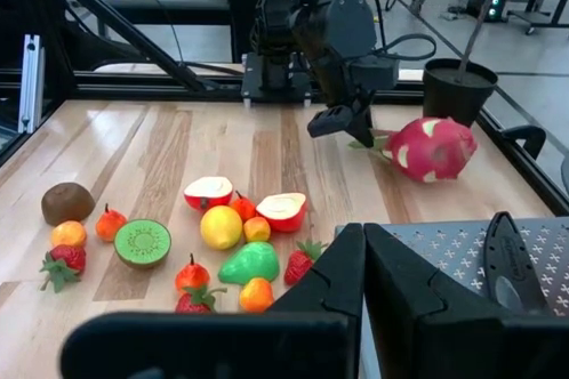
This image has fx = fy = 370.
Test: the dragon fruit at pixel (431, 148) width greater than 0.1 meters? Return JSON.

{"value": false}

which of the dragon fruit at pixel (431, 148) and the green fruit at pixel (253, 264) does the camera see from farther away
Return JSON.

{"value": "dragon fruit"}

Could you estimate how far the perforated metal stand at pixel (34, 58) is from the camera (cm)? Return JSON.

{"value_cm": 55.9}

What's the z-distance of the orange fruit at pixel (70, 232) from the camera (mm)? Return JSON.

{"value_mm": 371}

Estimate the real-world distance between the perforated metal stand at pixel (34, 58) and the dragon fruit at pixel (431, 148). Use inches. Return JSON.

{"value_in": 23.7}

